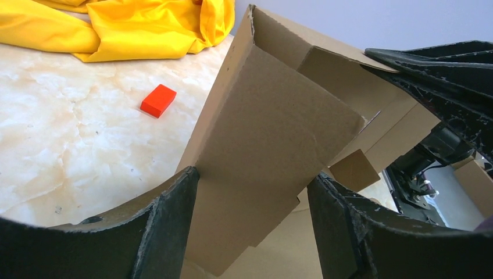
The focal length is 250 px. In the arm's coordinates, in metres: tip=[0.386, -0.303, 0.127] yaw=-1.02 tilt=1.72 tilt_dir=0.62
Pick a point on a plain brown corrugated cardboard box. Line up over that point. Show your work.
Plain brown corrugated cardboard box: pixel (293, 94)
Spot straight below the gripper: (250, 172)
Gap right in the picture ≈ -0.005 m (as if seen from straight overhead; perspective puts the point's pixel right of the landing spot)
Gap up in the picture ≈ -0.004 m
Picture right, in the arm's axes = (cos(yaw), sin(yaw)) = (cos(-1.02), sin(-1.02)) = (0.523, -0.852)
Picture up, in the arm's axes = (-sin(yaw), cos(yaw)) = (0.852, 0.523)
Move = gap right × picture right + gap up × picture up = -0.005 × (0.523, -0.852) + (-0.004) × (0.852, 0.523) = (-0.006, 0.002) m
Target = tip + move = (0.386, -0.303) + (-0.006, 0.002) = (0.380, -0.301) m
Distance to move = √((-0.006)² + 0.002²) = 0.006 m
Lined up before moving (within 0.02 m)? 0.006 < 0.02, so yes
